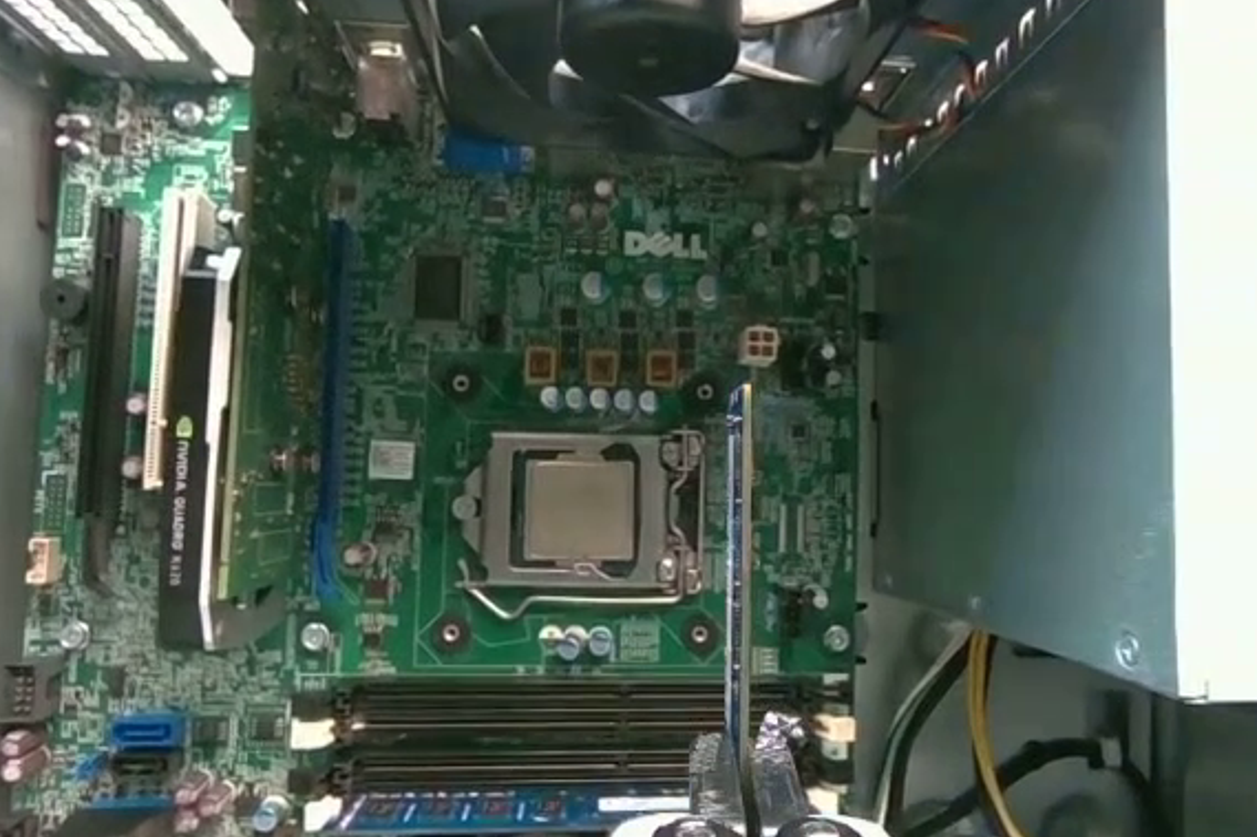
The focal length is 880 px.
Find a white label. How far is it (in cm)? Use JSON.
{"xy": [392, 456], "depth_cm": 26.3}
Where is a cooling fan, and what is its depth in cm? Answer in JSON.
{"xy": [692, 20], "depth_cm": 16.8}
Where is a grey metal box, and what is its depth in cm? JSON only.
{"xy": [1138, 261], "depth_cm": 15.3}
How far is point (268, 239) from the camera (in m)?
0.205
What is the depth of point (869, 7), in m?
0.169
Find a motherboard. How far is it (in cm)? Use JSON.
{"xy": [383, 548], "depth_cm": 26.1}
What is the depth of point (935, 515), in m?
0.239
